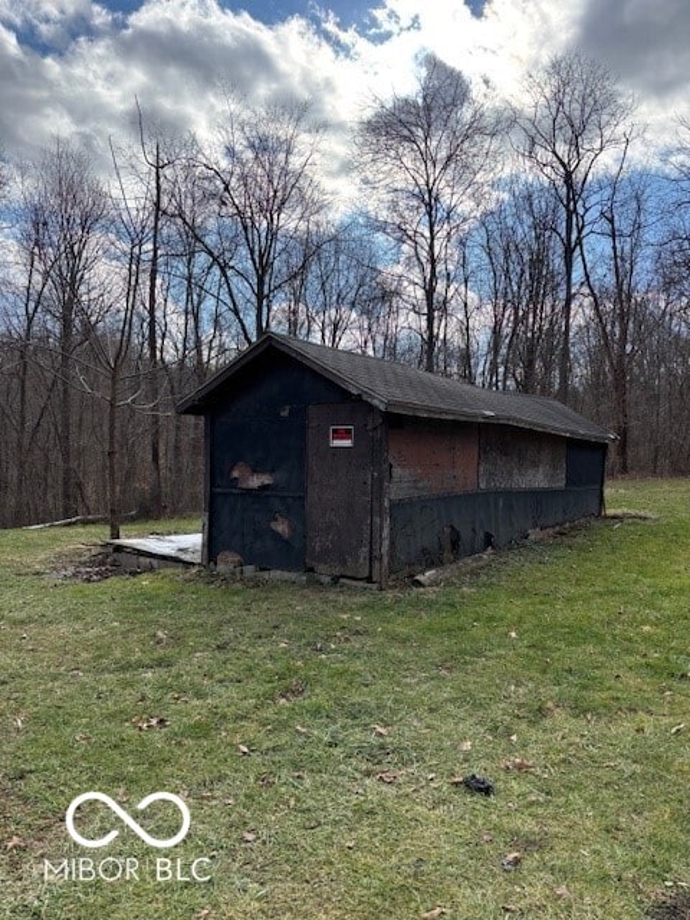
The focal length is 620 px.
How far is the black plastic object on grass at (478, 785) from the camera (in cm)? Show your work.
Edge pixels: (462, 779), (494, 792)
Actual size ≈ 16.9 cm
Apparent size = √((494 − 462)² + (792 − 779)²) = 35 px
Distance = focal length × actual size / apparent size = 620 × 16.9 / 35 = 299.4 cm
